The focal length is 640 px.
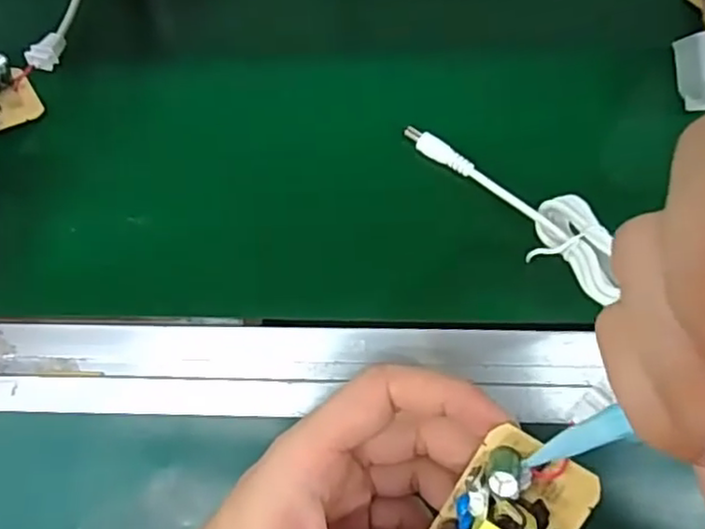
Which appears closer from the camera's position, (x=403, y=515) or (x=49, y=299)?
(x=403, y=515)

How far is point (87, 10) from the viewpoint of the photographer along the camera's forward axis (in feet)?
1.125

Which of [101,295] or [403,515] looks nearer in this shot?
[403,515]

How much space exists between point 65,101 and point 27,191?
2.07 inches

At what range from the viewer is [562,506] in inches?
8.63

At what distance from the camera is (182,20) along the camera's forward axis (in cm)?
37.8

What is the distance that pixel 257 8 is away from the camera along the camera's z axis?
15.92 inches

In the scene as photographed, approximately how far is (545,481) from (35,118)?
0.972 ft

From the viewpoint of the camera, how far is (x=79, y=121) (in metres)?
0.336

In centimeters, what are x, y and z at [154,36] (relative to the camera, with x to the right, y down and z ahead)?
(-11.9, -13.6, 36.8)

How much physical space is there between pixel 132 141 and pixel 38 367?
0.133m

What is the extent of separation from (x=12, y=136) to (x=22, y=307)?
91mm

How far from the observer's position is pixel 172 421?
0.337 m

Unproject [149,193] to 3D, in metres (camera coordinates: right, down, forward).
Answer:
(-0.117, -0.042, 0.359)

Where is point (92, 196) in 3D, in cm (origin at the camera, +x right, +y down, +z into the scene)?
(-14.4, -3.8, 34.2)

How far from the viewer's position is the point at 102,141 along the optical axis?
0.343m

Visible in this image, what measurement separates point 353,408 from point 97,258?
7.56 inches

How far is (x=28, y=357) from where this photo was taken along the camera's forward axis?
0.294 metres

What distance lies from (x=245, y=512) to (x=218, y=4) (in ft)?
1.004

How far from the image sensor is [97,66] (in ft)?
1.117
